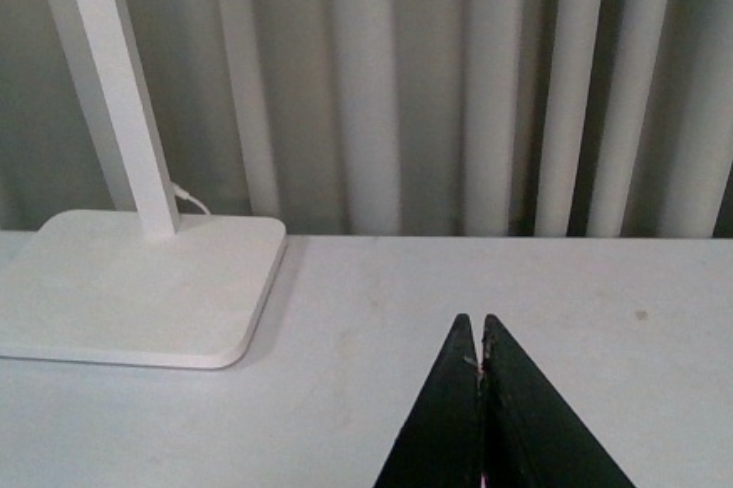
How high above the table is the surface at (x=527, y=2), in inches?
7.5 in.
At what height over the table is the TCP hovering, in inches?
10.4 in.
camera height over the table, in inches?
13.2 in.
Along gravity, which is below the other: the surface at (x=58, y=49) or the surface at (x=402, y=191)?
The surface at (x=402, y=191).
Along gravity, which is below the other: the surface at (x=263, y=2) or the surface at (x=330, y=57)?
The surface at (x=330, y=57).
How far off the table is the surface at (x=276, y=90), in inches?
4.5 in.
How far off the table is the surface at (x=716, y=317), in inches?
0.0 in.
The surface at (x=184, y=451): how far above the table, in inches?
0.0 in.
